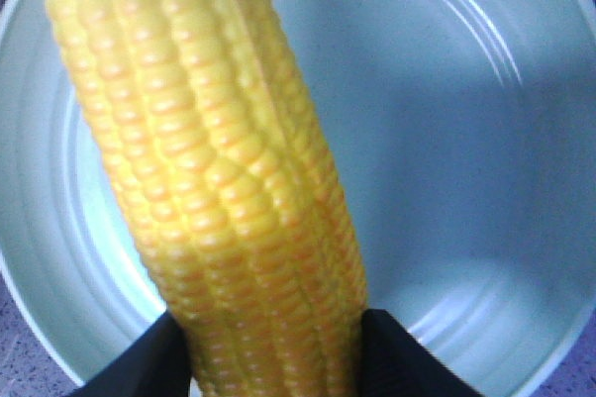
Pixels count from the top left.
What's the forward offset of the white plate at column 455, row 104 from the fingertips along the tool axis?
approximately 0.048 metres
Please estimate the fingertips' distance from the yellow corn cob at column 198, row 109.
approximately 0.064 metres
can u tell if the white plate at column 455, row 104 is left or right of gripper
right
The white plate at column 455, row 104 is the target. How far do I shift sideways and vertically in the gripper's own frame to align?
right by 0.053 metres, up by 0.051 metres
